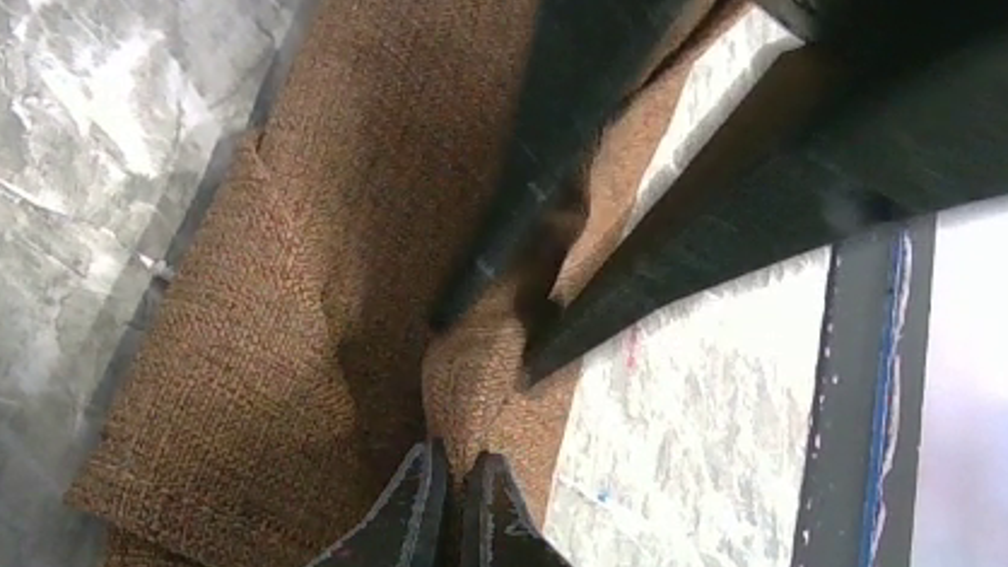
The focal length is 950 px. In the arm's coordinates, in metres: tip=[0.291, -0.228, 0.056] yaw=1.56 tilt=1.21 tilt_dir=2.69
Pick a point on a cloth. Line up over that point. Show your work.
Cloth: at (290, 375)
Going straight down, the gripper lands at: (363, 474)
Gap right in the picture ~ -0.016 m
Gap up in the picture ~ 0.016 m
Picture right, in the arm's axes = (cos(yaw), sin(yaw)) = (cos(1.56), sin(1.56)) = (0.011, 1.000)
Picture up, in the arm's axes = (-sin(yaw), cos(yaw)) = (-1.000, 0.011)
Move = gap right * picture right + gap up * picture up = -0.016 * (0.011, 1.000) + 0.016 * (-1.000, 0.011) = (-0.016, -0.016) m
Goal = tip + move = (0.291, -0.228) + (-0.016, -0.016) = (0.275, -0.244) m
Length of the move = sqrt((-0.016)**2 + (-0.016)**2) = 0.023 m
Lined up to begin with (within 0.02 m)? 0.023 >= 0.02, so no
